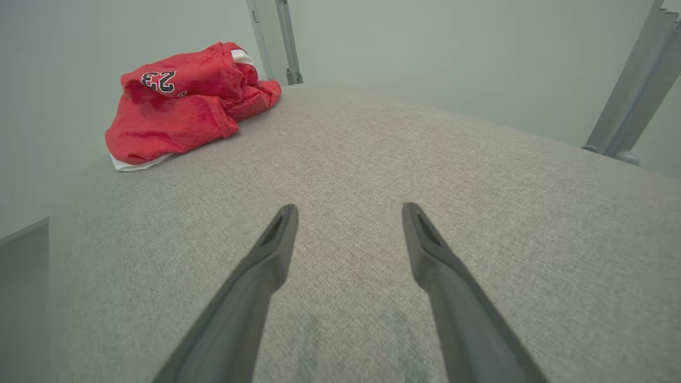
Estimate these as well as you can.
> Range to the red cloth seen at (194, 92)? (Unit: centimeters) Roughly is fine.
32cm
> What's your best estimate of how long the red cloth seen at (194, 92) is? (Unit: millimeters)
207mm
